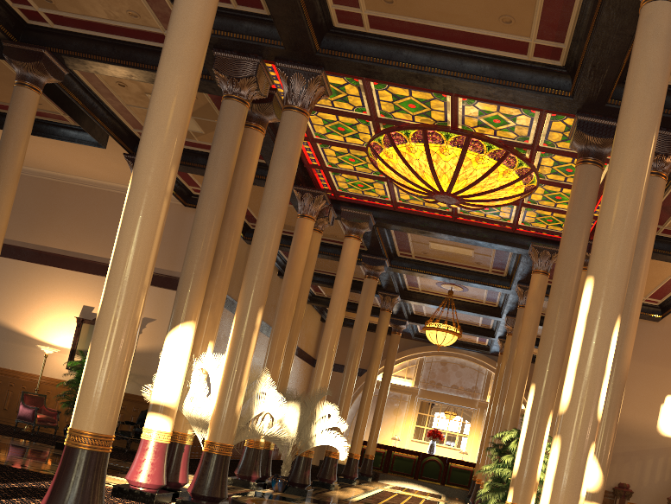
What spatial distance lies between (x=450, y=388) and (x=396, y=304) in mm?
7664

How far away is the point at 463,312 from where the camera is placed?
23.4 meters

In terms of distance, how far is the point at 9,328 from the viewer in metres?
19.5

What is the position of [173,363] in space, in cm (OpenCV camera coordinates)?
(-207, 144, 988)

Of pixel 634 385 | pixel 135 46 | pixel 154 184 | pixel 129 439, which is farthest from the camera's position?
pixel 634 385

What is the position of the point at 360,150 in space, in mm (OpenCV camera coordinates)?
(422, -1678, 13475)

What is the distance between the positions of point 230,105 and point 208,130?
13.1 ft

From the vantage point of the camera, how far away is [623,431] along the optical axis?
1868 cm

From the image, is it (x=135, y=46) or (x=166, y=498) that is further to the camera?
(x=135, y=46)

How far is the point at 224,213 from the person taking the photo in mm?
11224

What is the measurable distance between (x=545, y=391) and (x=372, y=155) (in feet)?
18.6

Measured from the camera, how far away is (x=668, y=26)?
21.1ft

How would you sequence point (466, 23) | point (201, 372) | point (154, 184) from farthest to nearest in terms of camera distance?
1. point (201, 372)
2. point (466, 23)
3. point (154, 184)

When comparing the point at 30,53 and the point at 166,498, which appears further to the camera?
the point at 30,53

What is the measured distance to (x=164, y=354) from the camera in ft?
32.6

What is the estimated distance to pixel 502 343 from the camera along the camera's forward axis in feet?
85.6

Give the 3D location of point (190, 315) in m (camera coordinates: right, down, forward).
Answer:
(-1.86, 0.84, 10.05)

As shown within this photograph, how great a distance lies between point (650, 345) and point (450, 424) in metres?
12.5

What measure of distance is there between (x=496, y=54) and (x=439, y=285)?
12863 millimetres

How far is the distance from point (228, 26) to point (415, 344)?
73.8ft

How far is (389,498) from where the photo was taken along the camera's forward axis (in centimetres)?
1877

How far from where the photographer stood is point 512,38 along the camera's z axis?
9.18 metres

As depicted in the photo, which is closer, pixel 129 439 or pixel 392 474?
pixel 129 439
